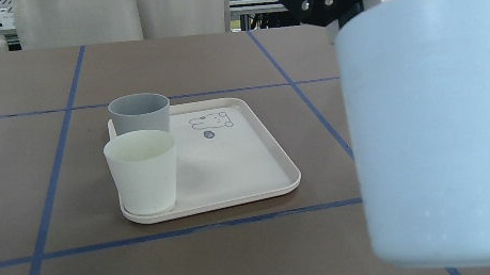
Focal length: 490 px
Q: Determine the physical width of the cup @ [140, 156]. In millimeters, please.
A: The real-world width of the cup @ [140, 156] is close to 69 mm.
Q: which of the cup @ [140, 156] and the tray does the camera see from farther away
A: Depth comparison of the cup @ [140, 156] and the tray: the farther is the tray.
